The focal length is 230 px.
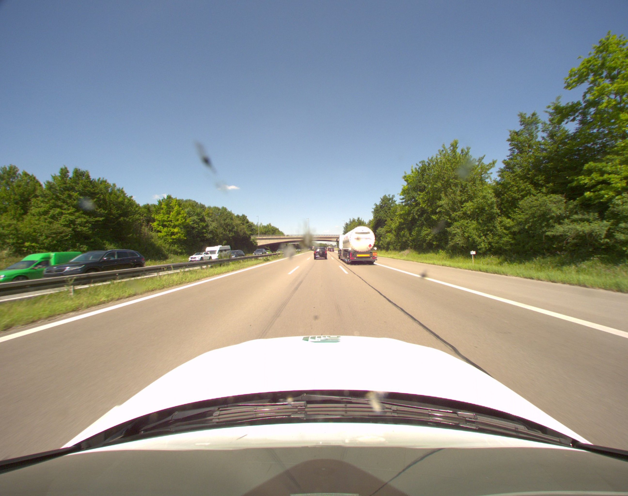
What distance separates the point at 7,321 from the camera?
189 inches

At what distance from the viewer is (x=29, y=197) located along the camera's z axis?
30.1 metres

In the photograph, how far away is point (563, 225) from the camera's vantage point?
40.3 ft

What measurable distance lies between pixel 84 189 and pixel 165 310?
38.6 metres

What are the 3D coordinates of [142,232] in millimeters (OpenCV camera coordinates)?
(-32355, -2493, 43301)

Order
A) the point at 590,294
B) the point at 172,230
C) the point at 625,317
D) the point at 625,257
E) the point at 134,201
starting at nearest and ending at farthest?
1. the point at 625,317
2. the point at 590,294
3. the point at 625,257
4. the point at 134,201
5. the point at 172,230

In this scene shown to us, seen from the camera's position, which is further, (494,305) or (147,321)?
(494,305)

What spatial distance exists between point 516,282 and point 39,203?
4766 cm

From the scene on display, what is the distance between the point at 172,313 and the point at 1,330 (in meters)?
2.92

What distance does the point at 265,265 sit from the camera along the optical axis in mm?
21783

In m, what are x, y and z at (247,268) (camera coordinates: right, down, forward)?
(-5.51, 1.66, 18.32)

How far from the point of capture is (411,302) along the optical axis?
6.34 meters

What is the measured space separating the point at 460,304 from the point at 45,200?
4482 centimetres

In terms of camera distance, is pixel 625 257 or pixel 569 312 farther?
pixel 625 257

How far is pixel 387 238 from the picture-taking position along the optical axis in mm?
49772

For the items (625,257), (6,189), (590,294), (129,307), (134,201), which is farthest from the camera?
(134,201)

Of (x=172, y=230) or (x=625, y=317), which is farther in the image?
(x=172, y=230)

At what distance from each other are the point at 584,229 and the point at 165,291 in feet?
62.1

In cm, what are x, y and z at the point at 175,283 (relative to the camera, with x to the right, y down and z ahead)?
(-631, 161, 1034)

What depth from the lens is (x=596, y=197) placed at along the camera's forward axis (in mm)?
12197

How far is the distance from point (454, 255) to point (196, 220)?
172ft

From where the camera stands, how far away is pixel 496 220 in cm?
1839

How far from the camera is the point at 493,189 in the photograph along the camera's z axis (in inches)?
787
